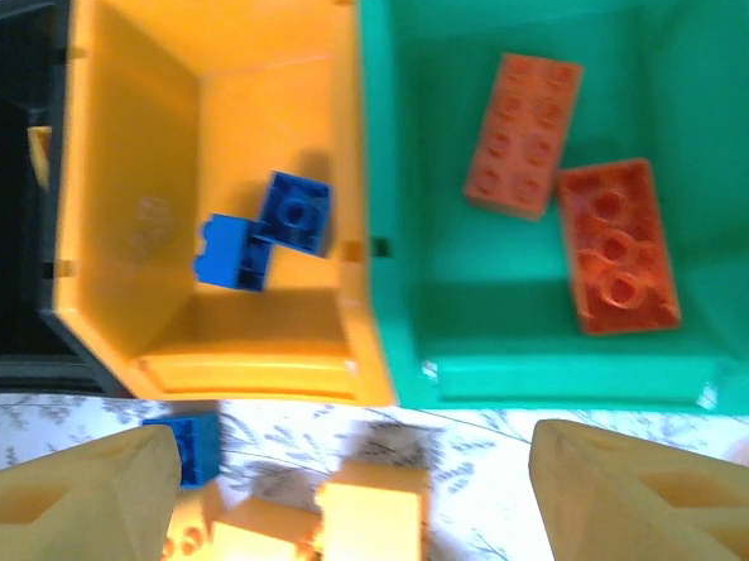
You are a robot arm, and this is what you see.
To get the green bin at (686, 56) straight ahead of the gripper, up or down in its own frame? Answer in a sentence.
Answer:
In the gripper's frame, pointing straight at the green bin at (686, 56) requires the gripper to move up.
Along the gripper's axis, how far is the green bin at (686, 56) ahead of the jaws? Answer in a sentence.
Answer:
Only counting the approach direction, the green bin at (686, 56) is forward of the fingertip plane by 11.7 centimetres.
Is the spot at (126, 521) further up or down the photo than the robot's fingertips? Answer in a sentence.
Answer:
In the photo, the spot at (126, 521) appears further down.
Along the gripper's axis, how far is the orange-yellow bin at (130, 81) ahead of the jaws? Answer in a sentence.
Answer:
Only counting the approach direction, the orange-yellow bin at (130, 81) is forward of the fingertip plane by 16.0 centimetres.
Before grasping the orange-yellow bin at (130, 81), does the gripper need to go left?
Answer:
Yes.
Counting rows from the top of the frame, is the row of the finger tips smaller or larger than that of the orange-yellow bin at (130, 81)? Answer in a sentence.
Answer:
The row number is larger for the finger tips.
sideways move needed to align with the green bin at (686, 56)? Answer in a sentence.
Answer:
The left-right offset of the green bin at (686, 56) with respect to the end effector is 12.0 centimetres to the right.
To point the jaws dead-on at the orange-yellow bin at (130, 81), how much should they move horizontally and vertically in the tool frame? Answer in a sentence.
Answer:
The sideways and vertical offset from the gripper's axis to the orange-yellow bin at (130, 81) is 9.6 centimetres to the left and 5.1 centimetres up.
